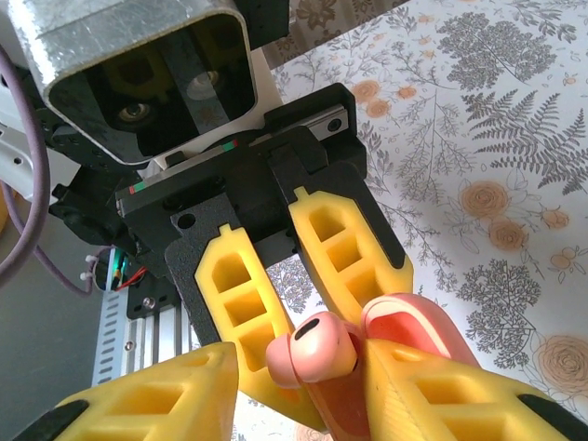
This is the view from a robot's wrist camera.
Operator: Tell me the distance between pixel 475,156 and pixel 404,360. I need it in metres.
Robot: 0.333m
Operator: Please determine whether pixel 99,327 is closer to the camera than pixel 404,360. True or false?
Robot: false
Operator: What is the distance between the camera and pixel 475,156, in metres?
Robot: 0.358m
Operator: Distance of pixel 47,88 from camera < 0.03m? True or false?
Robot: false
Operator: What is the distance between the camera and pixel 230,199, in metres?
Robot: 0.132m
